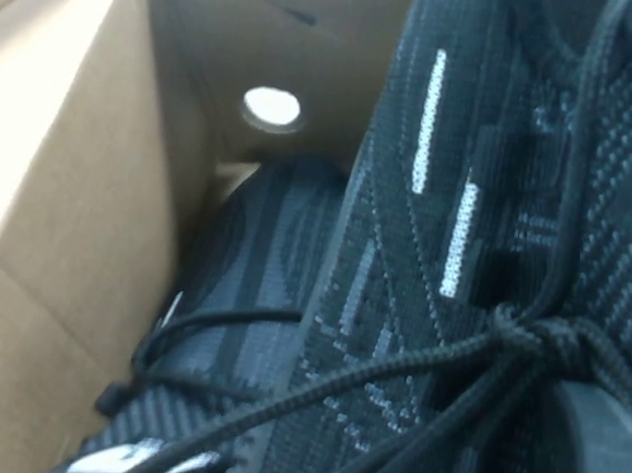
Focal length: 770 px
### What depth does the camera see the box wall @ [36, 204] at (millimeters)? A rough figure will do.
239 mm.

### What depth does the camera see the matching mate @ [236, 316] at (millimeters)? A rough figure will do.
266 mm.

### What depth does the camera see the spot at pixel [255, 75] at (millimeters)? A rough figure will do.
328 mm.

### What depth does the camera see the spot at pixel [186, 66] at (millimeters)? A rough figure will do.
324 mm.

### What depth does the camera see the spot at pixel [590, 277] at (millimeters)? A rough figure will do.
112 mm.

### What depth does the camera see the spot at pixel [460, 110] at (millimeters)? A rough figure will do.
141 mm.

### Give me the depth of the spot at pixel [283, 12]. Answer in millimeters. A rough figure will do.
295 mm.

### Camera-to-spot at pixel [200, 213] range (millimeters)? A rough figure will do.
358 mm.

